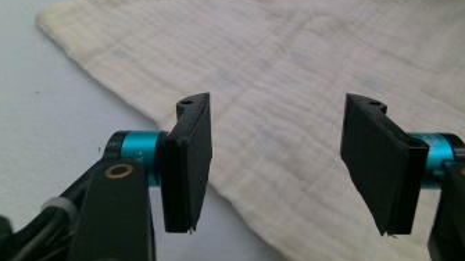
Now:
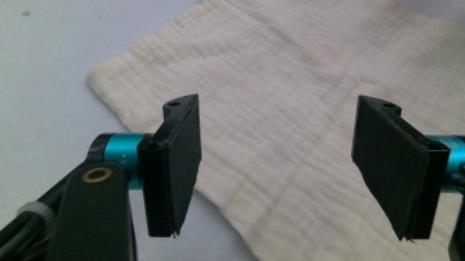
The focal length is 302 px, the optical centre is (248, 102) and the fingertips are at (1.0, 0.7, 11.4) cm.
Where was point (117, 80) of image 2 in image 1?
[65, 19]
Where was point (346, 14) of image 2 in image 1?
out of view
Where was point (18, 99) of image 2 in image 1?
out of view
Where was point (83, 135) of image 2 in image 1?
[29, 68]
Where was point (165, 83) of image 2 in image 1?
[115, 21]
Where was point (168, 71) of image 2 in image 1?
[119, 11]
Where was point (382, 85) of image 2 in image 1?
[337, 18]
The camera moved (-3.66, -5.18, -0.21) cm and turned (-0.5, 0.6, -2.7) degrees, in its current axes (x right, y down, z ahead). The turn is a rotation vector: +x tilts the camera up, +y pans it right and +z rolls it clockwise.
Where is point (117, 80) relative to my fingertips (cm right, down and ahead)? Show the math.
Match in image 1: (65, 19)
Lens distortion: small
Corrected for the turn = (65, 19) rotated by (0.5, -0.6, 2.7) degrees = (64, 7)
Shift in y = 7 - 80 = -73 px
Pixels from centre = 7 - 102 = -95 px
Depth = (focal length * move down - pixels from centre * move ahead) / shift = (302 * (-5.18) - (-95) * (-0.21)) / (-73) = (-1564.36 - 19.95) / (-73) = -1584.31 / (-73) = 21.7 cm
Right of the camera = (x - centre x) * depth / focal length = (117 - 248) * 21.7 / 302 = -9.4 cm
Down from the camera = (y - centre y) * depth / focal length = (80 - 102) * 21.7 / 302 = -1.6 cm
Offset = (right, down, depth) - fingertips = (-9.4, -1.6, 21.7) - (1.0, 0.7, 11.4) = (-10.4, -2.3, 10.3) cm
Between the fingers? no
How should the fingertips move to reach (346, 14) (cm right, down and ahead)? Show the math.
Match in image 1: out of view, so can't triangulate
Depth ~ 29.8 cm
Right of the camera = (x - centre x) * depth / focal length = (346 - 248) * 29.8 / 302 = 9.7 cm
Down from the camera = (y - centre y) * depth / focal length = (14 - 102) * 29.8 / 302 = -8.7 cm
Offset = (right, down, depth) - fingertips = (9.7, -8.7, 29.8) - (1.0, 0.7, 11.4) = (8.7, -9.4, 18.4) cm
Between the fingers? no
